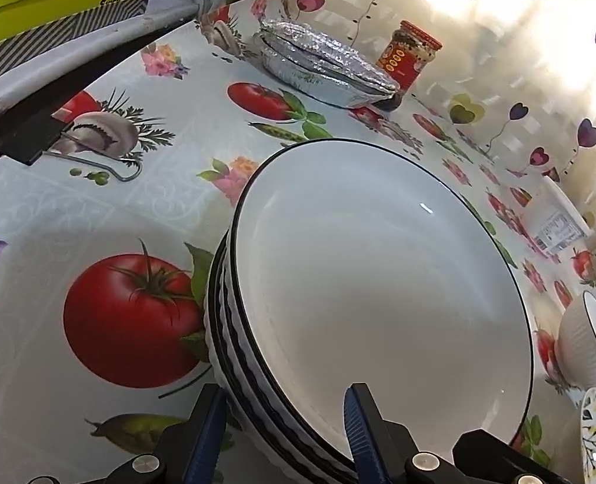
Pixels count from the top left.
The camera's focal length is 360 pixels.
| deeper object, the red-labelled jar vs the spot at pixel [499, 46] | The spot at pixel [499, 46] |
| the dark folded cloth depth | Not in the image |
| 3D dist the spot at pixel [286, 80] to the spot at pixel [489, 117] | 46.5 cm |
